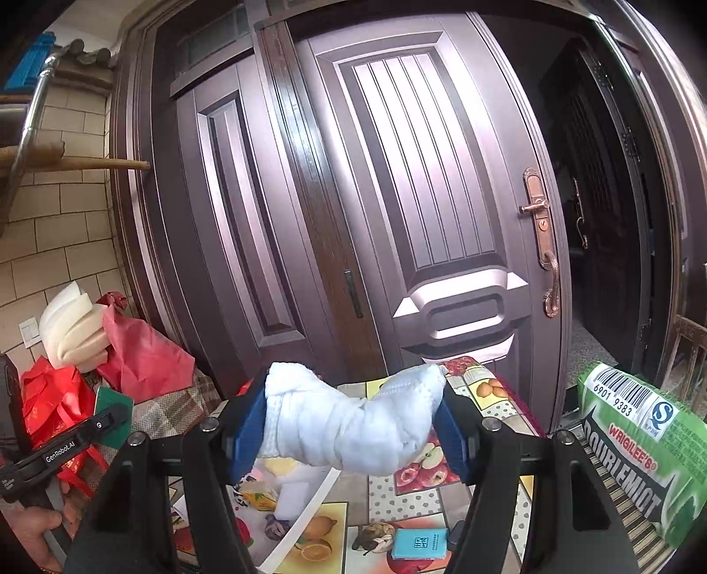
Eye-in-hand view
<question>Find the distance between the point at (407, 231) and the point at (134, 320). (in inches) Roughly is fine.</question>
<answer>37 inches</answer>
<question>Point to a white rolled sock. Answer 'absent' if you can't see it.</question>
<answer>(349, 424)</answer>
